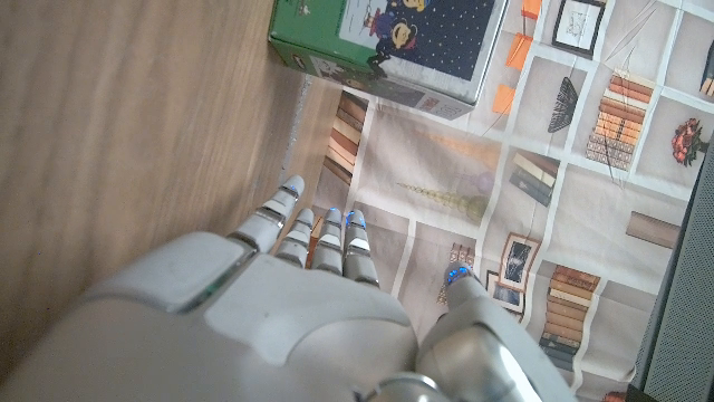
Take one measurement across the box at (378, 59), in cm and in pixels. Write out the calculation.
Real span ≈ 15.4 cm
Edges: (283, 59), (490, 59)
Apparent span = 490 − 283 = 207 px
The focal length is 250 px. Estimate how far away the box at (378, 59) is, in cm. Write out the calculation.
Distance = focal length × real span ÷ apparent span = 250 × 15.4 ÷ 207 = 18.6 cm
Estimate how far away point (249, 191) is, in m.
0.207
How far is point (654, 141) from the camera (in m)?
0.552
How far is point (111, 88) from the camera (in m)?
0.082
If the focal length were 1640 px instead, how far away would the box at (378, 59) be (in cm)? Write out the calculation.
Distance = focal length × real span ÷ apparent span = 1640 × 15.4 ÷ 207 = 122.0 cm
